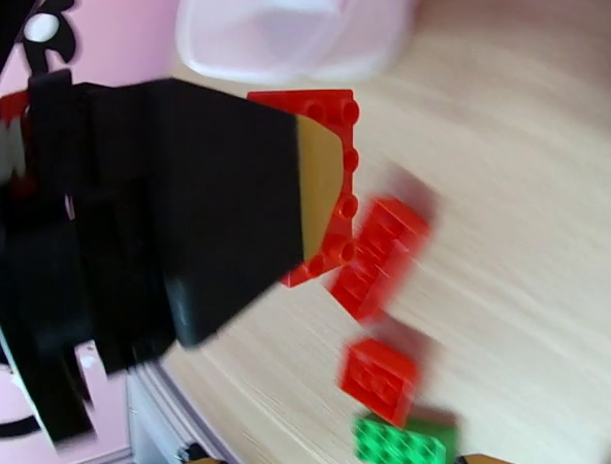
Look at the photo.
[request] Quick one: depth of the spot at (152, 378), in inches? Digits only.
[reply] 21
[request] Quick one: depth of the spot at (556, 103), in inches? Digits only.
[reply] 7
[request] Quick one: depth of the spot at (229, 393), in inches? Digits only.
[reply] 15
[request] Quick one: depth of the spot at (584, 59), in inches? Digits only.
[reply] 6
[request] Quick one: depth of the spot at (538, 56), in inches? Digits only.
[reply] 7
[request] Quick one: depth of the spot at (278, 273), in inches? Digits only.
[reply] 4
